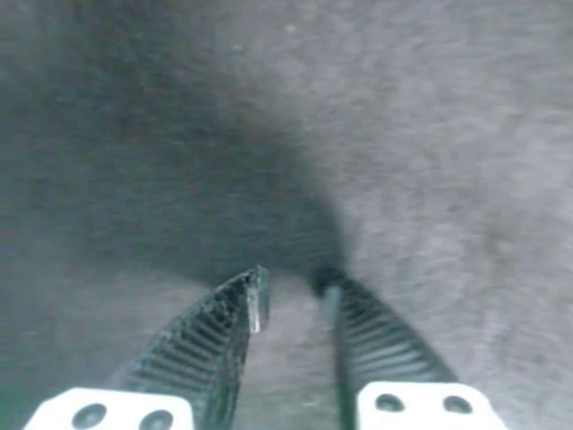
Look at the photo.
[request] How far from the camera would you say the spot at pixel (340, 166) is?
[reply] 0.125 metres.
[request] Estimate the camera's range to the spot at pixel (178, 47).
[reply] 0.117 metres.
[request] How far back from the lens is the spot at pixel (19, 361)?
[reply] 0.141 metres.
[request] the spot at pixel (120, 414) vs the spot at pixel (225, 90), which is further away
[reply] The spot at pixel (225, 90).
